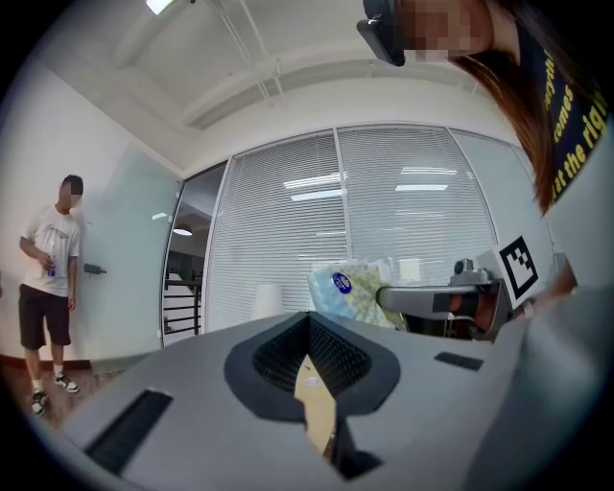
Q1. Would you say the spot at pixel (296, 123) is behind the spot at pixel (284, 220), depth-wise, from the camera's view? Write 1 for yes and 0 for no.
A1. 1

Q2. Would you say the spot at pixel (433, 228) is behind the spot at pixel (224, 299), depth-wise, from the camera's view? Write 1 for yes and 0 for no.
A2. 0

Q3. Would you say the spot at pixel (231, 244) is behind the spot at pixel (226, 157), depth-wise, from the camera's view? Write 1 for yes and 0 for no.
A3. 0

